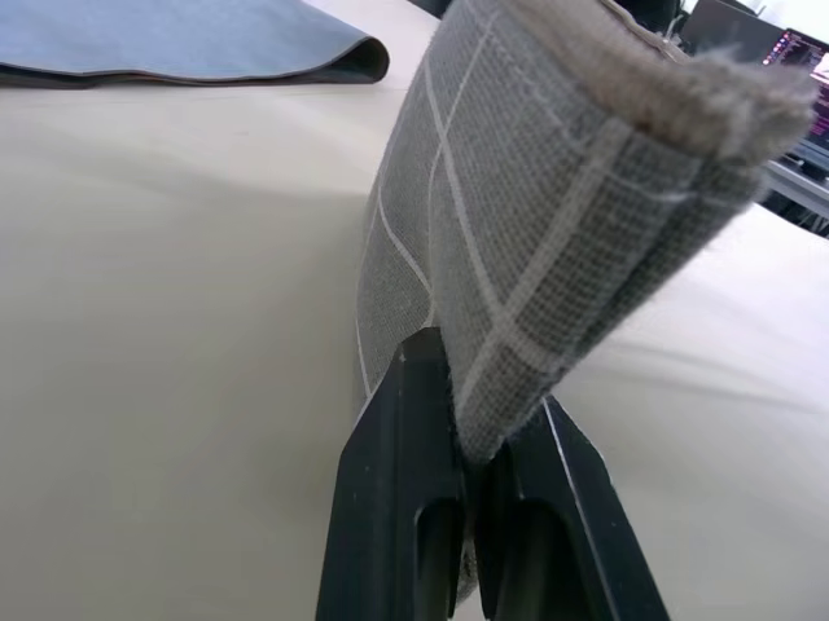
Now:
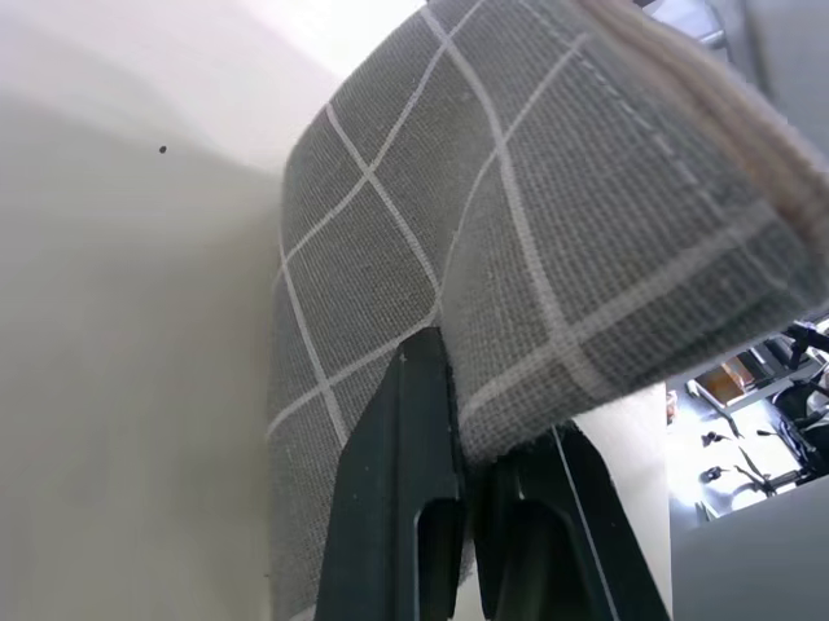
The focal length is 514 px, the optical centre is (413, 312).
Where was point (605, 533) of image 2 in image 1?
on the gripper
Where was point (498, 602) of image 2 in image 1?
on the gripper
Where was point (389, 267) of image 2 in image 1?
moved
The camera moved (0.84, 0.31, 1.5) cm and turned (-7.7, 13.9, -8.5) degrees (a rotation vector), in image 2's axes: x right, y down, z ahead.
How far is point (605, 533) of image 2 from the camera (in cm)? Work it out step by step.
Same point in image 1: it moves with the camera, so can't triangulate
Depth by eye ≈ 5.7 cm
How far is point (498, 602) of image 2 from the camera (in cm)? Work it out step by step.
Same point in image 1: it moves with the camera, so can't triangulate
Depth by eye ≈ 6.3 cm
